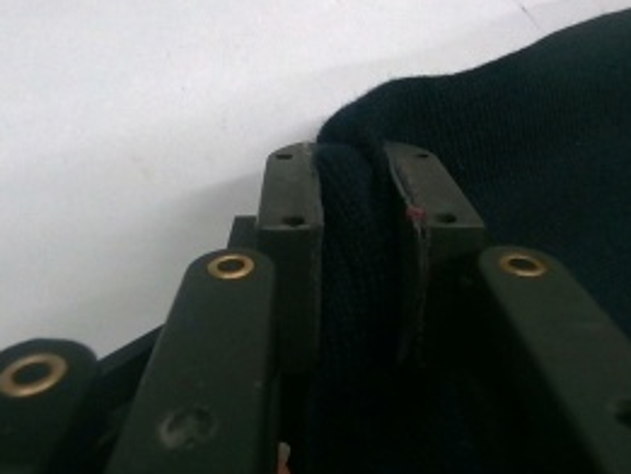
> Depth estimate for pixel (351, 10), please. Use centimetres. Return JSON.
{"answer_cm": 14.8}
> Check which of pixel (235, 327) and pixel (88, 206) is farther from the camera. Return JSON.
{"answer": "pixel (88, 206)"}
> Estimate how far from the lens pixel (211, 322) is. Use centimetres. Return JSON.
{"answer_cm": 6.5}
